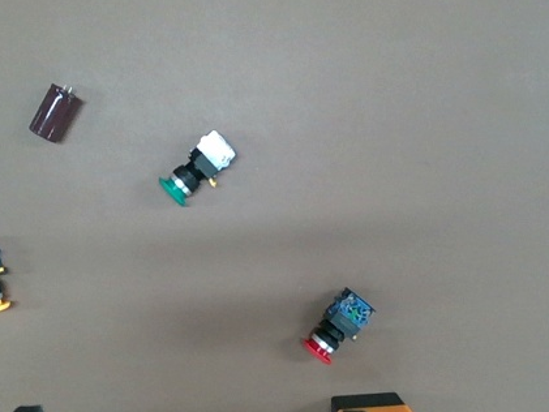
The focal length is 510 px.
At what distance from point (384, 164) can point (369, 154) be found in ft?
0.062

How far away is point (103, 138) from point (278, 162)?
181mm

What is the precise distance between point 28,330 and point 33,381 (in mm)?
59

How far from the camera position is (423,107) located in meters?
0.540

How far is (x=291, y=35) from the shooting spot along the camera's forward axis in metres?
0.519

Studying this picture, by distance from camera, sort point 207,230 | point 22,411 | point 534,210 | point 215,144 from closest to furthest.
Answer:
point 22,411 → point 215,144 → point 207,230 → point 534,210

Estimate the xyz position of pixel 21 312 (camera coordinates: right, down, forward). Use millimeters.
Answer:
(-274, 115, 517)

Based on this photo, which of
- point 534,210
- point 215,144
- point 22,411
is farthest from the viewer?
point 534,210

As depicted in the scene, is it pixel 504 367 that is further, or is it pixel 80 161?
pixel 504 367

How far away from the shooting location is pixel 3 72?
49.3cm

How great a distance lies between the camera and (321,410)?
22.11 inches

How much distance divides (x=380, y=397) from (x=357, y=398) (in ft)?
0.081

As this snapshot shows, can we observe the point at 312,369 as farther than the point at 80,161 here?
Yes

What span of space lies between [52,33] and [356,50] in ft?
1.001

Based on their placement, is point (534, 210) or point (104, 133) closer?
point (104, 133)

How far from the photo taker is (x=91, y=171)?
0.511 meters

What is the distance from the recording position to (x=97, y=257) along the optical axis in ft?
1.706

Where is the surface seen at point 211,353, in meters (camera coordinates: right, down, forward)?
(-0.069, 0.163, 0.543)

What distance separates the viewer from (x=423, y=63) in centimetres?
53.6

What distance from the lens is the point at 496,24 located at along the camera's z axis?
0.540 meters

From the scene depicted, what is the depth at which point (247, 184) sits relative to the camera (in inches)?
20.81

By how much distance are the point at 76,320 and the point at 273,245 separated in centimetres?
22.8

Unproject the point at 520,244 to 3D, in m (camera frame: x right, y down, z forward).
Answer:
(0.265, 0.042, 0.566)
